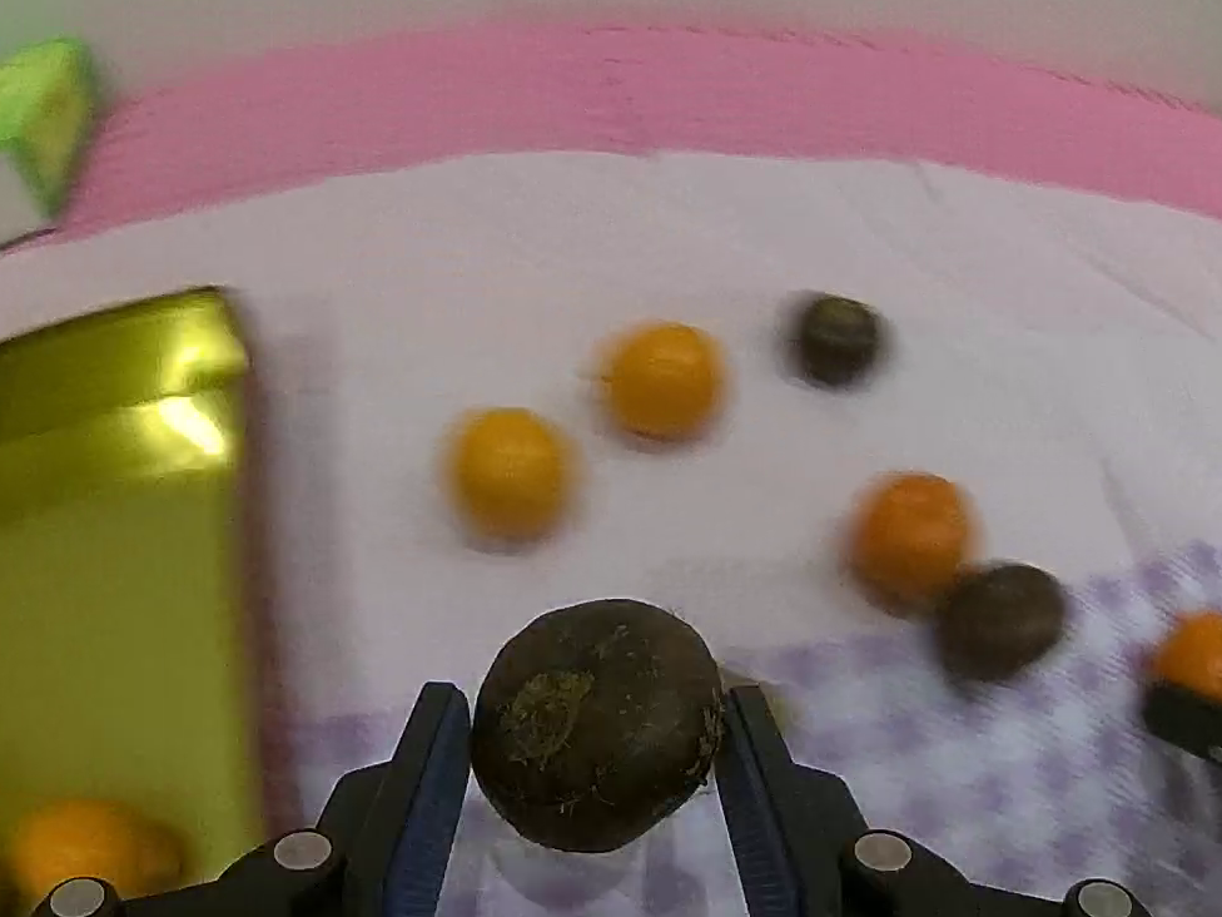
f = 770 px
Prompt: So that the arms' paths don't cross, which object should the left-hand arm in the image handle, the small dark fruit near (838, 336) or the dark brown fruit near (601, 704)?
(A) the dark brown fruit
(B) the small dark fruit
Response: (A)

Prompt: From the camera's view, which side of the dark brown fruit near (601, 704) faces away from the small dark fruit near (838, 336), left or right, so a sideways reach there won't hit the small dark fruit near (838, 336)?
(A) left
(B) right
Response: (A)

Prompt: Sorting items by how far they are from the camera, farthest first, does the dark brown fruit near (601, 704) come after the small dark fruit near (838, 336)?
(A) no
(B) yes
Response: (B)

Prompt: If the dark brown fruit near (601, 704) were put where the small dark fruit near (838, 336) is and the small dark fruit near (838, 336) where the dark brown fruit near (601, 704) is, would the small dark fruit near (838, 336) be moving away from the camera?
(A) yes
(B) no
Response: (B)

